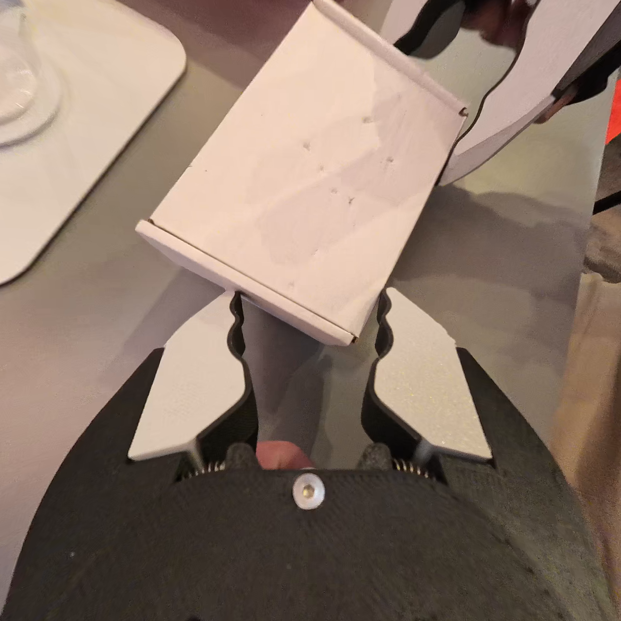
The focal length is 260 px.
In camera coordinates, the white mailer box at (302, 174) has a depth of 12.5 centimetres.
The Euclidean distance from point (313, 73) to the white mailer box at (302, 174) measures 5.7 centimetres.
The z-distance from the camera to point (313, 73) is 13.3 centimetres.
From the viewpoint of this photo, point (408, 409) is 6.8 centimetres away.
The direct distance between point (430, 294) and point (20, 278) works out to 26.6 centimetres.
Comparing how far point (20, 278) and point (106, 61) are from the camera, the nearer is point (20, 278).
